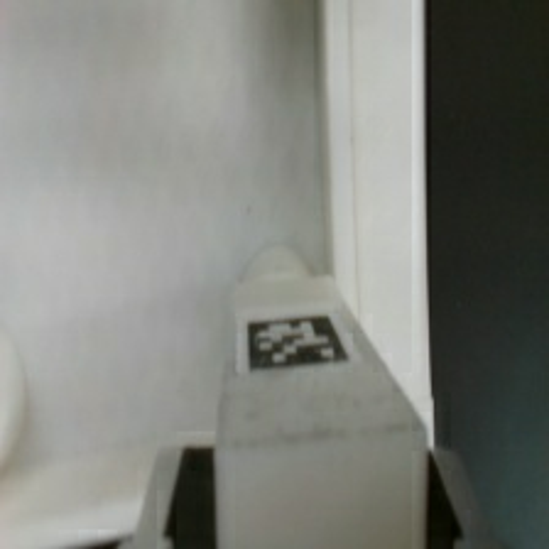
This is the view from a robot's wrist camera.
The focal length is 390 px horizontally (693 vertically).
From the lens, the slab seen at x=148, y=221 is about 0.144 meters away.
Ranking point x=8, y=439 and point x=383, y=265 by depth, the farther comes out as point x=8, y=439.
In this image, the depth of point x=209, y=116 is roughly 0.140 meters.
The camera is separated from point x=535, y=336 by 0.149 meters.
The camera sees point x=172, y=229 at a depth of 0.144 meters.
